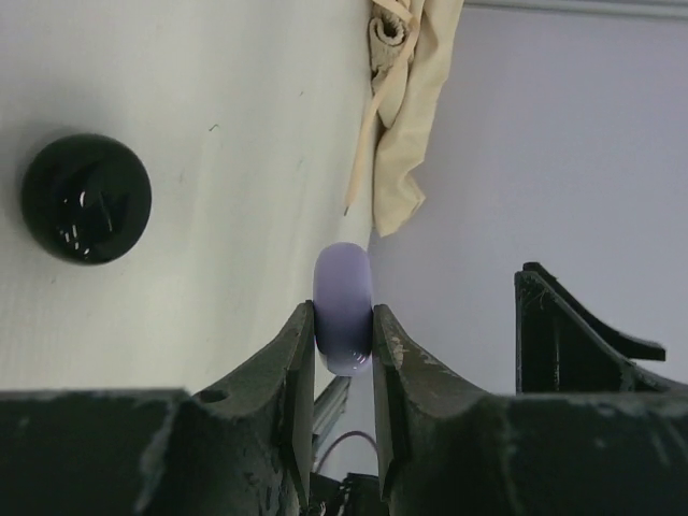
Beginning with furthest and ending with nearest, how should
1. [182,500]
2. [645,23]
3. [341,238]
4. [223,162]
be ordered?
[645,23], [341,238], [223,162], [182,500]

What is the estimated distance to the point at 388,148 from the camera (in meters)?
0.604

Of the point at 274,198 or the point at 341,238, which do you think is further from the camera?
the point at 341,238

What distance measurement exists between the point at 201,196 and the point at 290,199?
130 millimetres

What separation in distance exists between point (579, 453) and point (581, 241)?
764 millimetres

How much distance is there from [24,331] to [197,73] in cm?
14.1

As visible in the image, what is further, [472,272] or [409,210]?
[472,272]

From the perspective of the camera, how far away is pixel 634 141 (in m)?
0.673

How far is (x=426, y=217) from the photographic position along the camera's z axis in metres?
0.763

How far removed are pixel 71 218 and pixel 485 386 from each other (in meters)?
0.736

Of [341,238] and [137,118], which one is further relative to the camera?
[341,238]

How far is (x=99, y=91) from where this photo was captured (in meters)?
0.160

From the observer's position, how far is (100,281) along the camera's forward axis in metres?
0.180

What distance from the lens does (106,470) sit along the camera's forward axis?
0.031 metres

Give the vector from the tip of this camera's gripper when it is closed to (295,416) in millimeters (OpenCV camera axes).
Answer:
(-9, 13, -64)

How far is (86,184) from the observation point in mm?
142

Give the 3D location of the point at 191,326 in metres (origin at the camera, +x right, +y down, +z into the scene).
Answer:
(-0.097, 0.042, 0.256)

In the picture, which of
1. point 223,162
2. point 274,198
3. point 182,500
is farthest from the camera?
point 274,198

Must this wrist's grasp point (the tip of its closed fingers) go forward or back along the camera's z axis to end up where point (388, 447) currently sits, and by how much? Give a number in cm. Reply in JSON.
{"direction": "back", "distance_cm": 5.2}

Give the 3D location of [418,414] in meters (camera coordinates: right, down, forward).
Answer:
(0.010, 0.023, 0.062)

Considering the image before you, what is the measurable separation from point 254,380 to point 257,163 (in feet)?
0.767

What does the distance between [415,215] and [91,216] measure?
658 mm

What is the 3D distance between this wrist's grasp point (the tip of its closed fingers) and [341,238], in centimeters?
40.5

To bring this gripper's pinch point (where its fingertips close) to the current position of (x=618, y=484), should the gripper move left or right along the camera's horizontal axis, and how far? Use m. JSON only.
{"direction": "right", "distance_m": 0.022}

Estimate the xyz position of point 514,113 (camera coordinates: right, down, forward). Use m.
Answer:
(0.282, -0.248, 0.718)

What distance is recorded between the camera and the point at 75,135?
14.4cm

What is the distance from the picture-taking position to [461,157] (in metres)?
0.744
